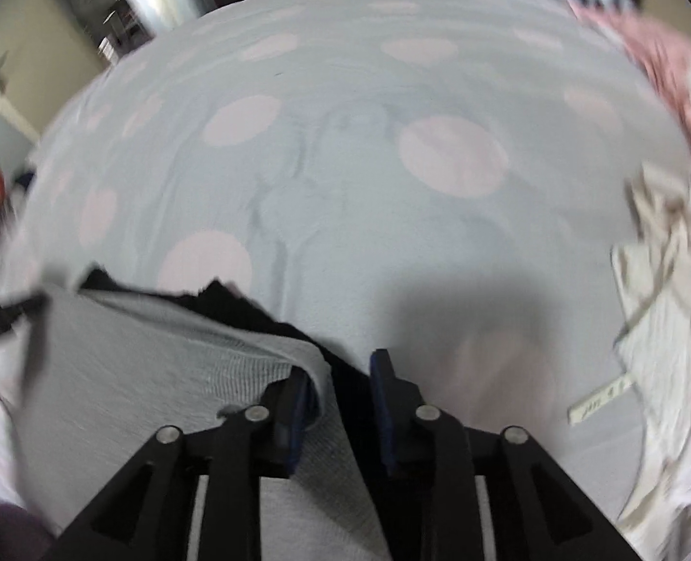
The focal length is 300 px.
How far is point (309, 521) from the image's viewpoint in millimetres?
106

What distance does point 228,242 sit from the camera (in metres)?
0.171

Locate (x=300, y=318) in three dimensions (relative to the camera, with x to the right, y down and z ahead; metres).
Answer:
(-0.023, 0.019, 0.148)

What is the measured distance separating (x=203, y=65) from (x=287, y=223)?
0.317 metres

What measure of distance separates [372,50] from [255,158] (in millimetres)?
166

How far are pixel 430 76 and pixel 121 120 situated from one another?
0.400 metres

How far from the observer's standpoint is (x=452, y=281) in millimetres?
141

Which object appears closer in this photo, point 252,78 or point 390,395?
point 390,395

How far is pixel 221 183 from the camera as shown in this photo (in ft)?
0.624

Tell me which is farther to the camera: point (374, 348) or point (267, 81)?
point (267, 81)

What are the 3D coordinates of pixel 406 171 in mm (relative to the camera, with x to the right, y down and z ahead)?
(37, -65, 167)

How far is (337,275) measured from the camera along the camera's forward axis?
0.152m

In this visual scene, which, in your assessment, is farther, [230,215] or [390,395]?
[230,215]

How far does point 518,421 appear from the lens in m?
0.113

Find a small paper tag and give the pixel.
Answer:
[599,404]

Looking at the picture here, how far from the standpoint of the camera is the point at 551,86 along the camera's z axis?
0.178 metres

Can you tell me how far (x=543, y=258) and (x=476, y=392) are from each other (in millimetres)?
81

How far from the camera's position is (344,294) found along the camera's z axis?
148 mm
